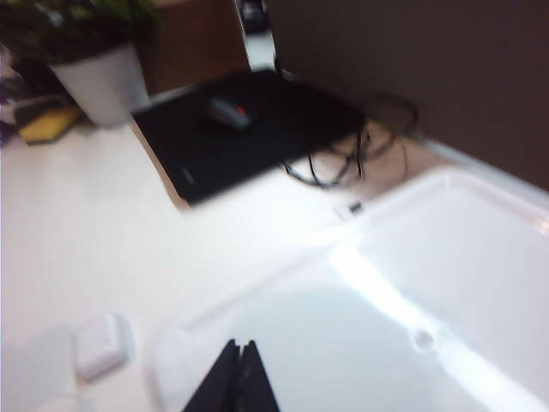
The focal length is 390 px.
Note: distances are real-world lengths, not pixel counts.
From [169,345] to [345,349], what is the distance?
0.15 meters

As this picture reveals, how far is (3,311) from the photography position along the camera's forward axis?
0.42 metres

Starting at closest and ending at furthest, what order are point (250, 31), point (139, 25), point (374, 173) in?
point (374, 173), point (139, 25), point (250, 31)

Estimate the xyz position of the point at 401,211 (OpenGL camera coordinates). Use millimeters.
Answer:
(128, -7, -409)

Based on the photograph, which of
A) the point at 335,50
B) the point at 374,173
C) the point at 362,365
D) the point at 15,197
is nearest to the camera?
the point at 362,365

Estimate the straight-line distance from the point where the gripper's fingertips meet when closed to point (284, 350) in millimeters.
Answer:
231

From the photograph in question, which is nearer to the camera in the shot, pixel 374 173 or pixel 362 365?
pixel 362 365

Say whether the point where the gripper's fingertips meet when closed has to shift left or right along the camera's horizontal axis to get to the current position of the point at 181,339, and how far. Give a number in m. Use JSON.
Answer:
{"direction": "left", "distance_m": 0.077}

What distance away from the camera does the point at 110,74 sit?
0.70m

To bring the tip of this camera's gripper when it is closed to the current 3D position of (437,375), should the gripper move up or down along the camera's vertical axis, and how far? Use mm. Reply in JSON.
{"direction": "down", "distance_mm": 82}

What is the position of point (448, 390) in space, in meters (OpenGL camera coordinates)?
(0.113, -0.125, -0.263)

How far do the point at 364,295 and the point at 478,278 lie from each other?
0.10 metres

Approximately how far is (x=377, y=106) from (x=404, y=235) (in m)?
0.22

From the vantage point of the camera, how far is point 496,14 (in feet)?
1.02

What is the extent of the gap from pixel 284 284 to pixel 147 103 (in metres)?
0.59

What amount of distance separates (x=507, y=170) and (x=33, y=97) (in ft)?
2.89

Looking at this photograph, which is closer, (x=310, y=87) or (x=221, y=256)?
(x=221, y=256)

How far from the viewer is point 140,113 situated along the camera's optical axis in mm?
719

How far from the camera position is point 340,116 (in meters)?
0.56

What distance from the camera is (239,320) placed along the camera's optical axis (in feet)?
1.13

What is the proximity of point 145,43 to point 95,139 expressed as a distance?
21.1 cm

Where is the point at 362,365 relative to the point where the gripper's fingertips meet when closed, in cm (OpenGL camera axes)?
(7.0, -8.1, -19.4)

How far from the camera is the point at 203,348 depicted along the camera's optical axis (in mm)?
329

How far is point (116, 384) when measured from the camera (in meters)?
0.32

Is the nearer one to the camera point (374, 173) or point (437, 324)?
point (437, 324)

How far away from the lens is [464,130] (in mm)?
408

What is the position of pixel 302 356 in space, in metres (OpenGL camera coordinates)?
(0.018, -0.118, -0.305)
